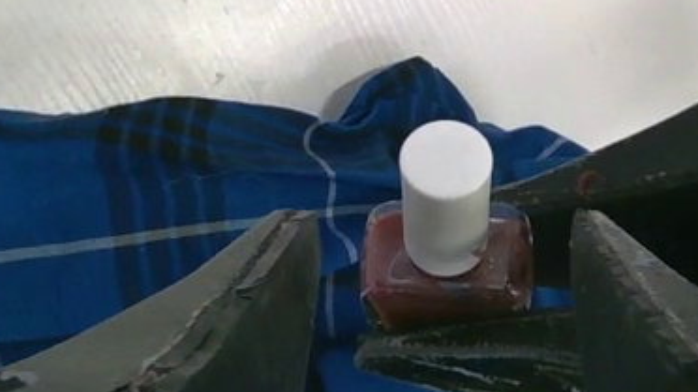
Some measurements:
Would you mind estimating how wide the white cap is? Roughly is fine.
Approximately 15 millimetres

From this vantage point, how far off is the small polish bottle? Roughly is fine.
Approximately 149 millimetres

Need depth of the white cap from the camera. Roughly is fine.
Approximately 136 millimetres

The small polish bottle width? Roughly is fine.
Approximately 31 millimetres

